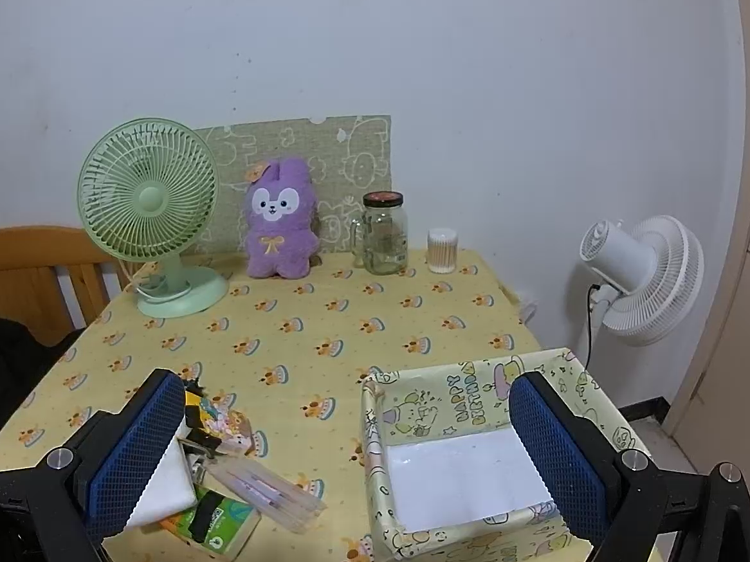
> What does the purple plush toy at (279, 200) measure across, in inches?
Probably around 4.8 inches.
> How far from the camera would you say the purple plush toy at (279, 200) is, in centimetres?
I'd estimate 70.6 centimetres.
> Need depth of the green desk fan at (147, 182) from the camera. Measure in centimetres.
I'd say 48.8 centimetres.
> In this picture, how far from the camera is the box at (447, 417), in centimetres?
The box at (447, 417) sits about 33.2 centimetres away.
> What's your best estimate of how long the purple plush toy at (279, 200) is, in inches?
Estimated 8.8 inches.
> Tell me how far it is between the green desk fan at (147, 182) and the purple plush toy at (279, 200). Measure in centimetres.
My estimate is 26.5 centimetres.
